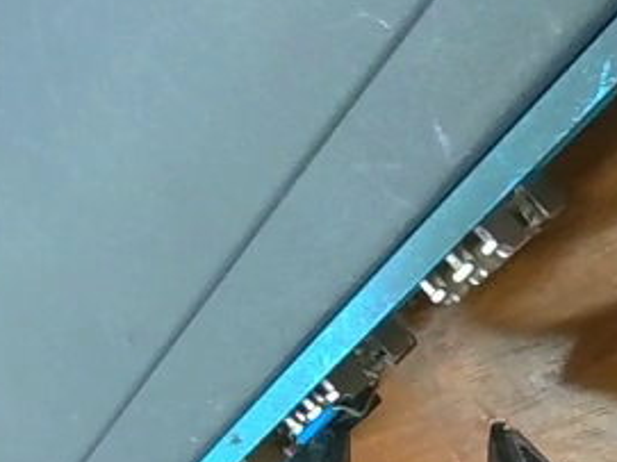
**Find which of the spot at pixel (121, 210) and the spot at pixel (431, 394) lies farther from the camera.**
the spot at pixel (431, 394)

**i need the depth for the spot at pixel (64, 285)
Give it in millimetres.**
Estimated at 154 mm.

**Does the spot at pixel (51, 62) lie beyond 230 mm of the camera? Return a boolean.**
false

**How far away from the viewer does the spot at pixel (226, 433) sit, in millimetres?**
143 mm, roughly.

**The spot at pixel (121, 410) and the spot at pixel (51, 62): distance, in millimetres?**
Around 58 mm, point to point.

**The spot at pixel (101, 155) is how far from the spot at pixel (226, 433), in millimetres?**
It comes to 46 mm.

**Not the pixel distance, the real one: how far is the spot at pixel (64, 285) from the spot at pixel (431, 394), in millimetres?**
Close to 70 mm.

